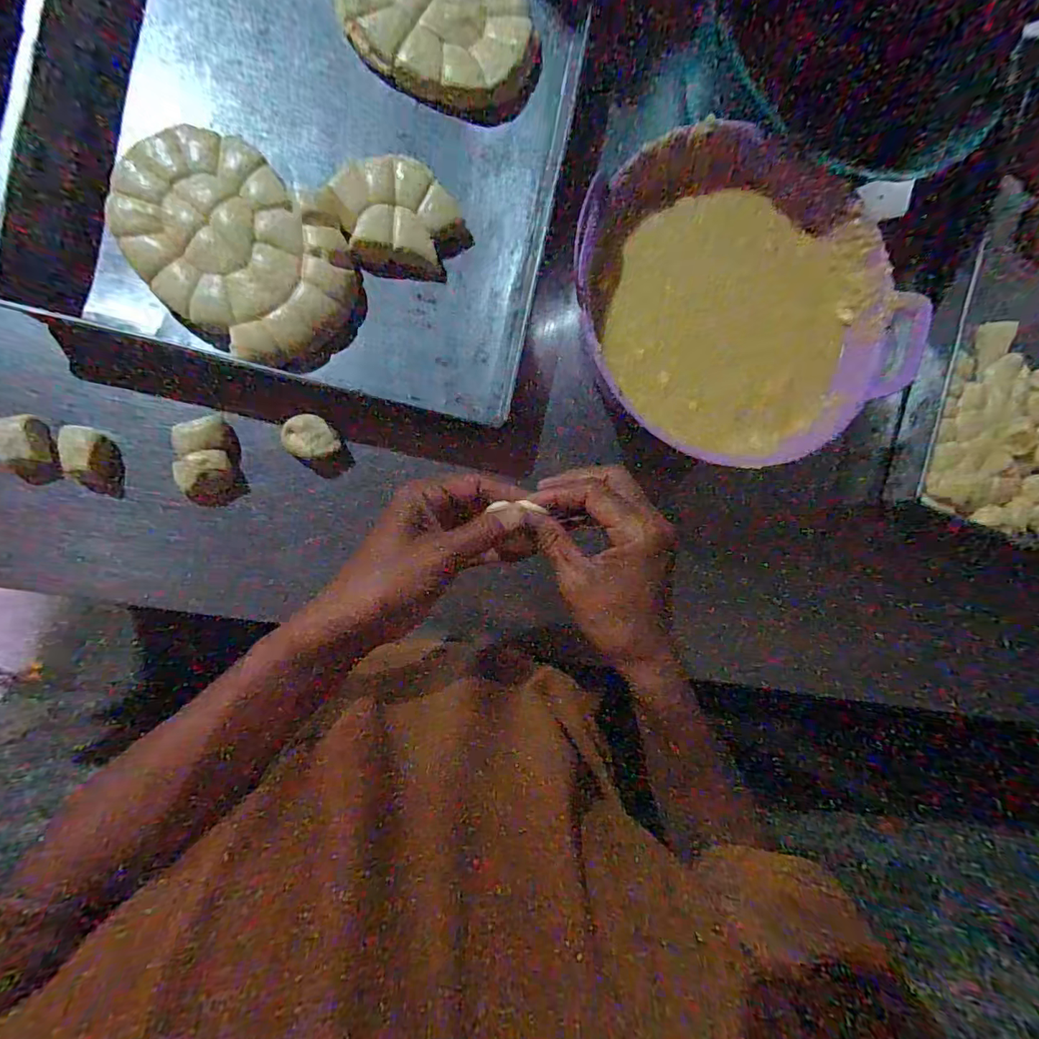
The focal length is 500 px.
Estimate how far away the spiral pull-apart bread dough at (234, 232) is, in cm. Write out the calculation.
Endpoints: (131, 146), (333, 354)
Real span ≈ 25.5 cm
Span in pixels = √((333 - 131)² + (354 - 146)²) = 290 px
Depth = focal length × real span / span in pixels = 500 × 25.5 / 290 = 44.0 cm
